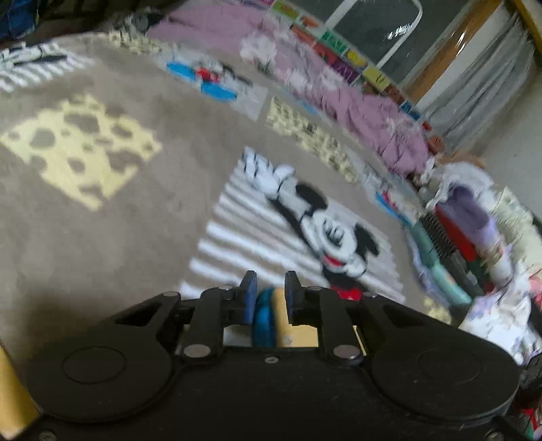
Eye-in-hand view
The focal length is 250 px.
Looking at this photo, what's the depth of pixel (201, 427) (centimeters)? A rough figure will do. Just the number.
4
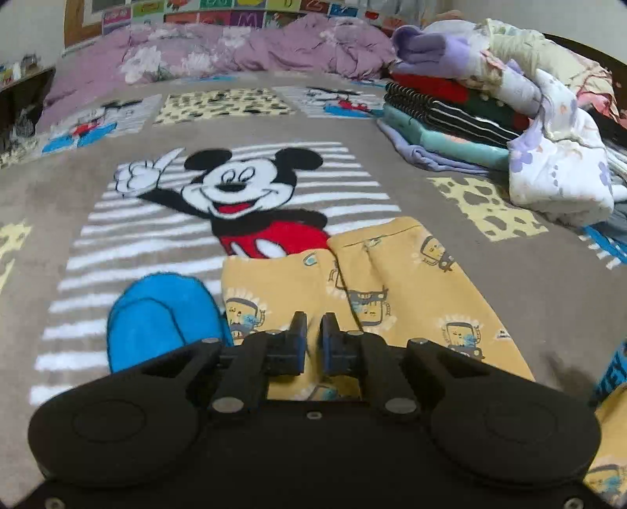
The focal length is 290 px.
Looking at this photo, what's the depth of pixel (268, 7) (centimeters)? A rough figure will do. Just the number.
105
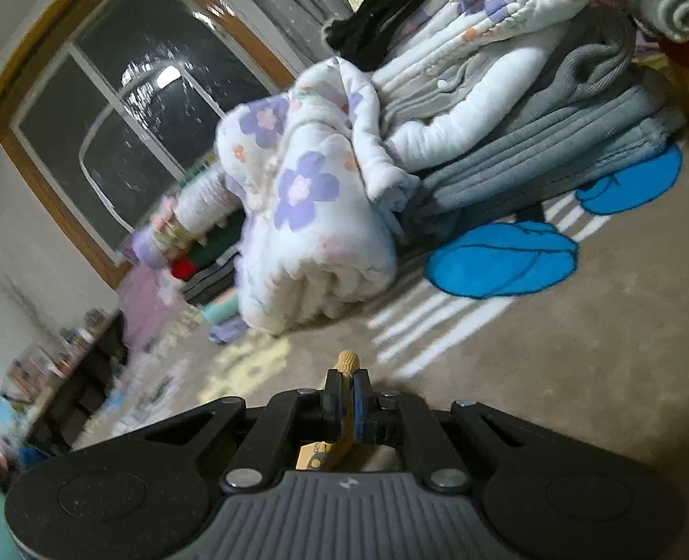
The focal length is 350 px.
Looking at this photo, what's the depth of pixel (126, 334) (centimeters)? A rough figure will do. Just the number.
168
